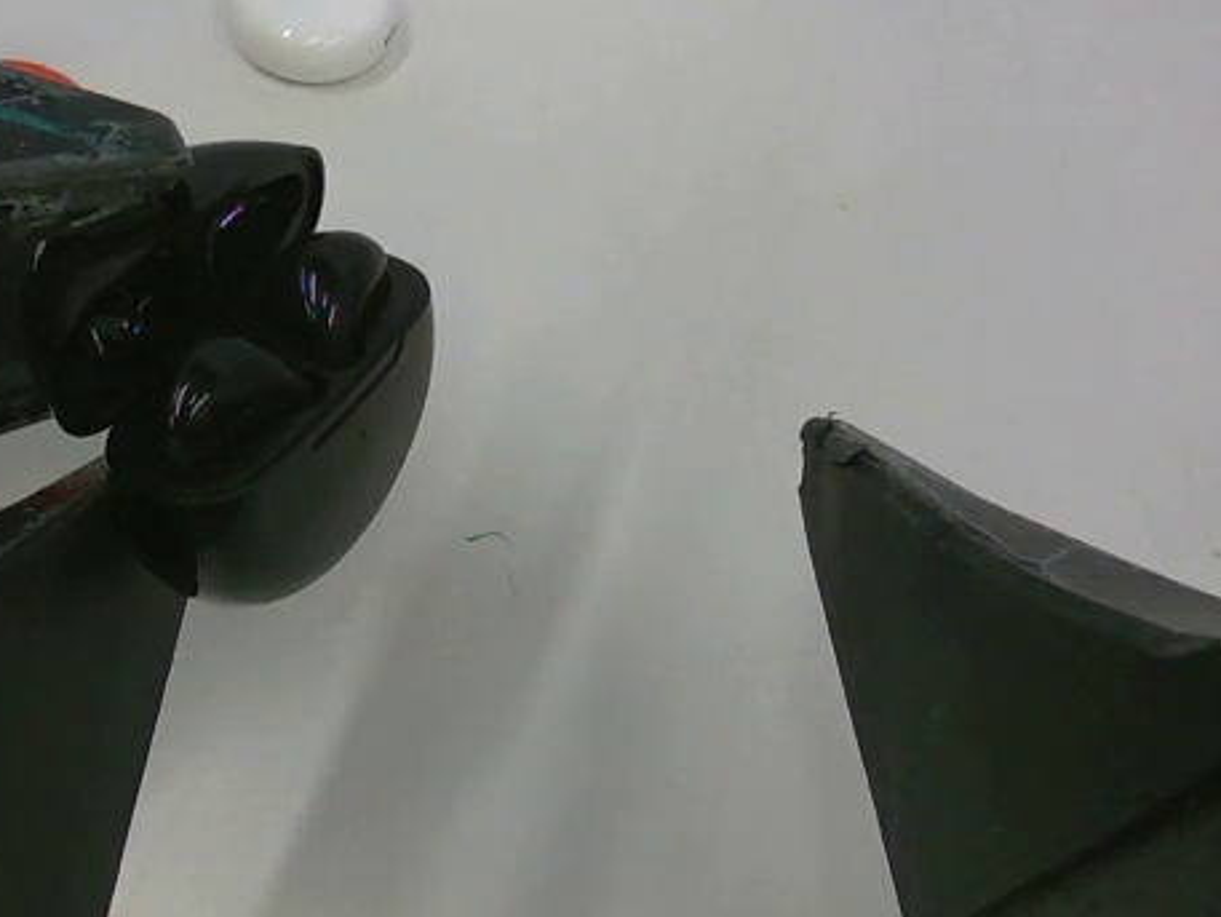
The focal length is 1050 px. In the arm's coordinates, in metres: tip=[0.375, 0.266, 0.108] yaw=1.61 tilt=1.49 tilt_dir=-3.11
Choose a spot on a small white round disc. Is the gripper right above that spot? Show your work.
Small white round disc: at (311, 9)
Spot straight below the gripper: (433, 646)
Error right in the picture: about -0.046 m
Error up in the picture: about 0.174 m
Picture right, in the arm's axes = (cos(yaw), sin(yaw)) = (cos(1.61), sin(1.61)) = (-0.039, 0.999)
Picture up, in the arm's axes = (-sin(yaw), cos(yaw)) = (-0.999, -0.039)
Move = error right * picture right + error up * picture up = -0.046 * (-0.039, 0.999) + 0.174 * (-0.999, -0.039) = (-0.172, -0.053) m
New position = tip + move = (0.375, 0.266) + (-0.172, -0.053) = (0.203, 0.213) m
Distance to move = sqrt((-0.172)^2 + (-0.053)^2) = 0.180 m
Lined up (within 0.02 m)? 0.180 >= 0.02, so no
